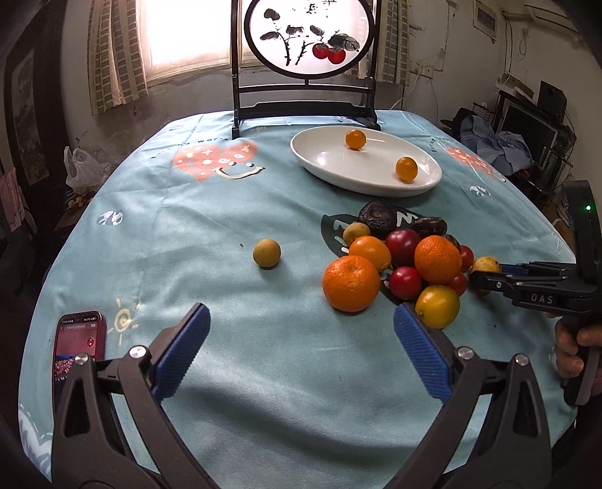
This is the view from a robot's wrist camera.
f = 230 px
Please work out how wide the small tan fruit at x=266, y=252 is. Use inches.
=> 1 inch.
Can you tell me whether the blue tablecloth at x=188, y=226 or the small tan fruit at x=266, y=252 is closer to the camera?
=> The small tan fruit.
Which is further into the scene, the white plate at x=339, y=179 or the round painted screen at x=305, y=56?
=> The round painted screen.
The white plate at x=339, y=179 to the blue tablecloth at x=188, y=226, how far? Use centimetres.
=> 19 centimetres.
